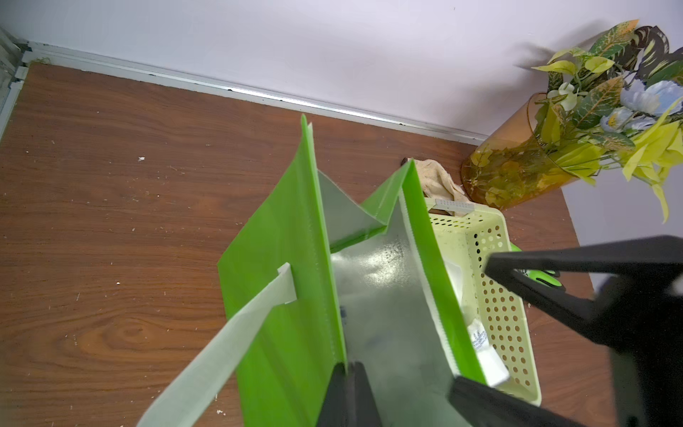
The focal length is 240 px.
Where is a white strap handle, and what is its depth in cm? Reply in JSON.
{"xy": [237, 332], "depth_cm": 11.5}
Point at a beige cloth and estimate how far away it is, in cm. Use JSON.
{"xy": [440, 181], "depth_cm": 50.5}
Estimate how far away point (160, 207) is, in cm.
35.5
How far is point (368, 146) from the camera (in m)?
0.506
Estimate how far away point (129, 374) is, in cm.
29.1
